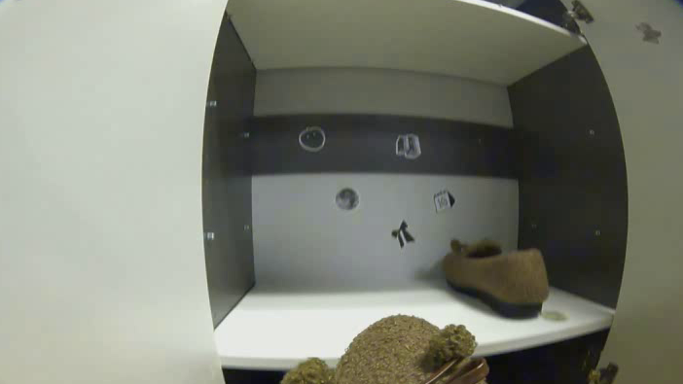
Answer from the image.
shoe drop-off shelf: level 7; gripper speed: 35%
**Is the spot at pixel (393, 294) less than 80 cm from the camera?**
Yes

**what depth is the spot at pixel (367, 308) at**
37 cm from the camera.

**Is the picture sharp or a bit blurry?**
A bit blurry.

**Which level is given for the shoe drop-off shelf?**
The shoe drop-off shelf is given as level 7.

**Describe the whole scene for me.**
The camera looks into an open cabinet with dark side panels and a white shelf. A brown shoe with a dark sole sits on the right side of the shelf, and several small stickers or pictures are on the back panel. Another brown, fuzzy-trimmed item is in the foreground at the bottom.

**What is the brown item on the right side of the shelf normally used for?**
It looks like a shoe or slipper, which is worn on the foot.

